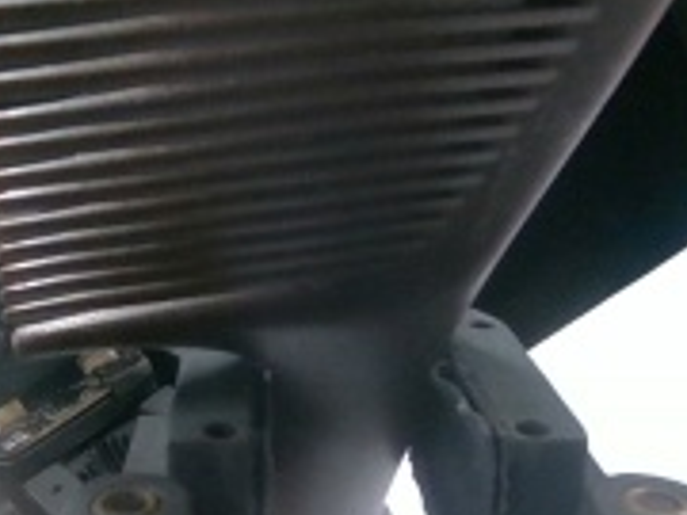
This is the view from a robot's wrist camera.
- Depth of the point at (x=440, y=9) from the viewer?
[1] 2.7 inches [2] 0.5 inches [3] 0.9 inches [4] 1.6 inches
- [1]
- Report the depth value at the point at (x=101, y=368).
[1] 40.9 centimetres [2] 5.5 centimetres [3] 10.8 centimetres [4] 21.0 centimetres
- [4]
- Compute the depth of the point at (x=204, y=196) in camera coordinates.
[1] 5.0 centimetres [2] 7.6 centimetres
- [2]
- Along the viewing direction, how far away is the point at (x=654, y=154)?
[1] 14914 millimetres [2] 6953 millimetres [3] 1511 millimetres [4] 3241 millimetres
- [3]
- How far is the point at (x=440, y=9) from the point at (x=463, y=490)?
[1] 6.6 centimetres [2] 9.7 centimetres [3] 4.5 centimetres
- [3]
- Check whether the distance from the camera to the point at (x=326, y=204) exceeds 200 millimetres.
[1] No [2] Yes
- [1]
